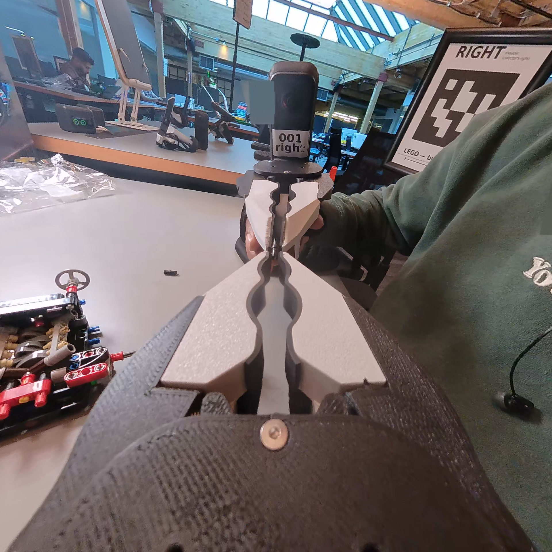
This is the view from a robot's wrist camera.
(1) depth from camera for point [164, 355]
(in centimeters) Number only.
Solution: 7.2
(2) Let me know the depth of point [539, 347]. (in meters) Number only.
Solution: 0.157
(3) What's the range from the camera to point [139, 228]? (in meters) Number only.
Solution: 0.399
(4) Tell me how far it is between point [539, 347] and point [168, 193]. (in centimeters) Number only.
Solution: 66.0
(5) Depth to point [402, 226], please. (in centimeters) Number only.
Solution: 38.2
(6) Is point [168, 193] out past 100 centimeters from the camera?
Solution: nope
